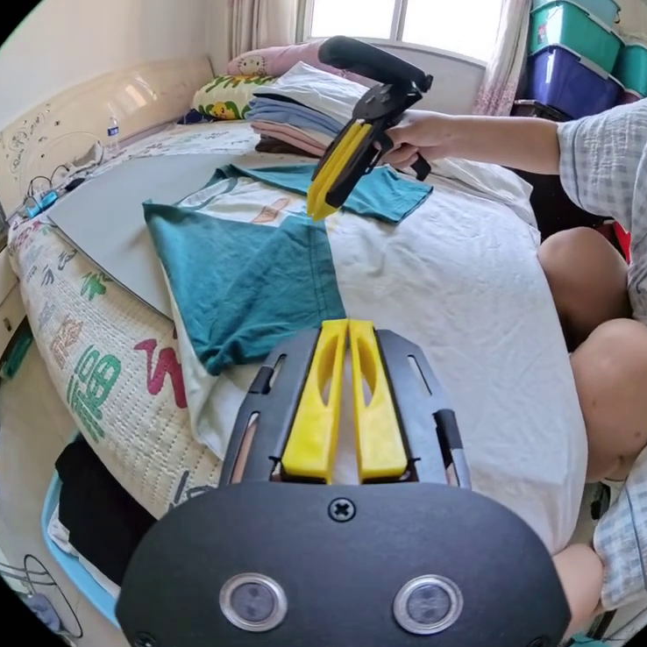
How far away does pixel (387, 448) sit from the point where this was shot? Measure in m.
0.064m
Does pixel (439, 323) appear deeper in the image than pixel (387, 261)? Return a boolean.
false
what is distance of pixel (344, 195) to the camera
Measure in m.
0.207m
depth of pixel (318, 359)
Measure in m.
0.097m
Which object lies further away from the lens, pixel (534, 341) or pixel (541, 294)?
pixel (541, 294)
